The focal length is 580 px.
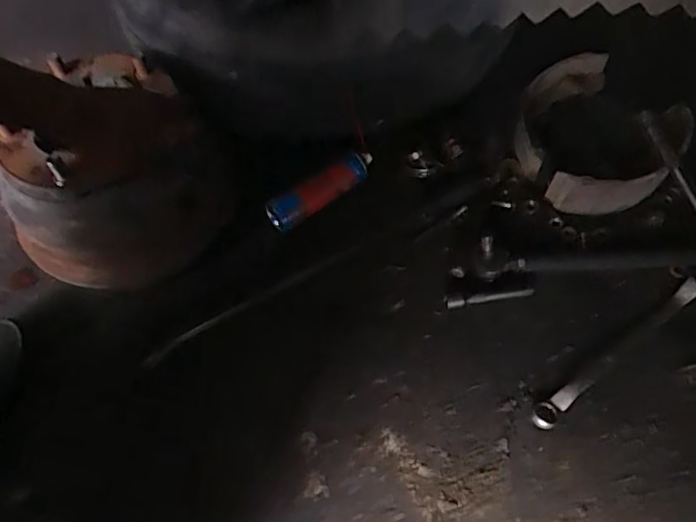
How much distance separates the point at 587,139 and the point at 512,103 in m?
0.141

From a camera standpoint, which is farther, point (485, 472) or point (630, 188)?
point (630, 188)

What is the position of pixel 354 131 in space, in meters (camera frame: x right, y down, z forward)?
(0.010, -0.203, 0.904)

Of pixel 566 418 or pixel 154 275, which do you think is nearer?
pixel 566 418

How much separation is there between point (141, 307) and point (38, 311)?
0.426 feet

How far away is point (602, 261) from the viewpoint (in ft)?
2.680

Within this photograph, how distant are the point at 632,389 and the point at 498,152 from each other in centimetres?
40.1

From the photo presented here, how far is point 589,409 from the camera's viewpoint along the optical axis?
2.310 ft

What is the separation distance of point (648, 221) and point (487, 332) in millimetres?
305

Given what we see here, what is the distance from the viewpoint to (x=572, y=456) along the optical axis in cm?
67.9

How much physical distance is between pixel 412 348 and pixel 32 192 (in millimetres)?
517

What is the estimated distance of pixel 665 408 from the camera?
2.324ft

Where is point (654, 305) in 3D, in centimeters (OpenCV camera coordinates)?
(41.4, 6.1, 77.8)

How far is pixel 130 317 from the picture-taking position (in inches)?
30.69

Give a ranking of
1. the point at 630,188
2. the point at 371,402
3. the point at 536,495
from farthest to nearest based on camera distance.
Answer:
the point at 630,188, the point at 371,402, the point at 536,495

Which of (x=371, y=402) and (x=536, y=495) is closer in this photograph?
(x=536, y=495)

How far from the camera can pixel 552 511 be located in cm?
65.2

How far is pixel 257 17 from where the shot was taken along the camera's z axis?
0.805 metres

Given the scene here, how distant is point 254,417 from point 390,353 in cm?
19.5

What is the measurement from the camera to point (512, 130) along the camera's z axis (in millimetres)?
917

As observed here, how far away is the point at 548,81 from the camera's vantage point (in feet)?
3.164

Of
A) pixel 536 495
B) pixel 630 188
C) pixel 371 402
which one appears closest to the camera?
pixel 536 495

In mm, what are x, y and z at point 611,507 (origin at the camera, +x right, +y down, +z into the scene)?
(300, 280, 654)
